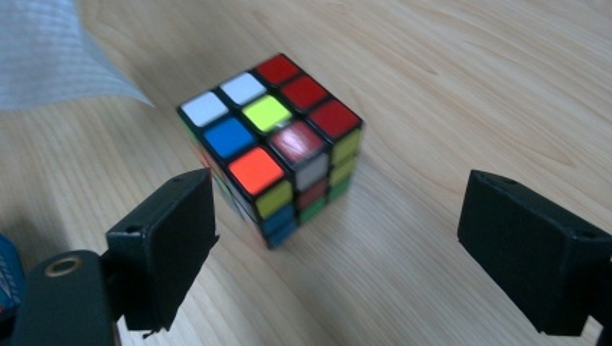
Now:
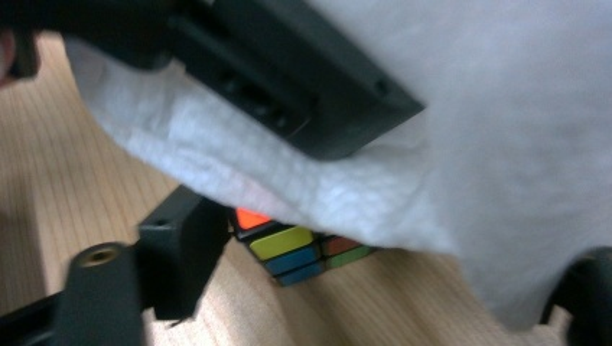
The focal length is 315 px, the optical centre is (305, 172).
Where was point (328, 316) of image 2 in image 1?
[308, 262]
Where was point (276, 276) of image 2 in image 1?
[267, 237]
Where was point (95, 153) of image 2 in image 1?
[103, 150]
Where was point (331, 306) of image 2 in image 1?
[309, 255]
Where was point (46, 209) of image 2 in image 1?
[65, 198]
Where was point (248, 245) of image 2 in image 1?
[252, 207]
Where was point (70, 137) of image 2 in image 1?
[76, 137]
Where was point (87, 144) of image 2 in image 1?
[94, 143]
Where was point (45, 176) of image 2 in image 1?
[59, 171]
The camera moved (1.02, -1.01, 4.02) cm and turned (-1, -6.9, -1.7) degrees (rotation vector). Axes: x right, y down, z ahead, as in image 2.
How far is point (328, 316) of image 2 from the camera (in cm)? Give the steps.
Match in image 1: (308, 262)
Lens distortion: small
Corrected for the turn = (308, 262) rotated by (1, 6.9, 1.7) degrees = (343, 257)
Shift in y = 257 - 316 = -59 px
Pixels from centre = 257 - 172 = 85 px
Depth = (focal length * move down - pixels from centre * move ahead) / shift = (315 * (-1.01) - 85 * 4.02) / (-59) = (-318.15 - 341.7) / (-59) = -659.85 / (-59) = 11.2 cm
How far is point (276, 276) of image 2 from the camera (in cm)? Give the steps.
Match in image 1: (267, 237)
Lens distortion: small
Corrected for the turn = (267, 237) rotated by (1, 6.9, 1.7) degrees = (303, 230)
Shift in y = 230 - 276 = -46 px
Pixels from centre = 230 - 172 = 58 px
Depth = (focal length * move down - pixels from centre * move ahead) / shift = (315 * (-1.01) - 58 * 4.02) / (-46) = (-318.15 - 233.16) / (-46) = -551.31 / (-46) = 12.0 cm
